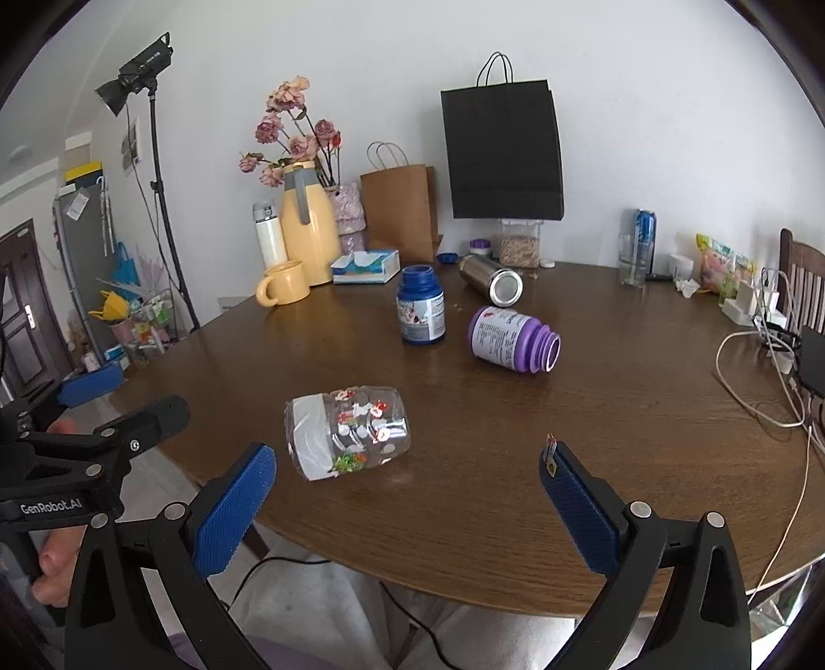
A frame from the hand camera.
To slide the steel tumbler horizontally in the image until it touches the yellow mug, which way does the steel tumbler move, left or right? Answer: left
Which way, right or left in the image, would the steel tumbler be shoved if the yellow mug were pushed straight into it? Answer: right
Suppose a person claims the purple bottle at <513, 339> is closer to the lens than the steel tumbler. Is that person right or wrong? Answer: right
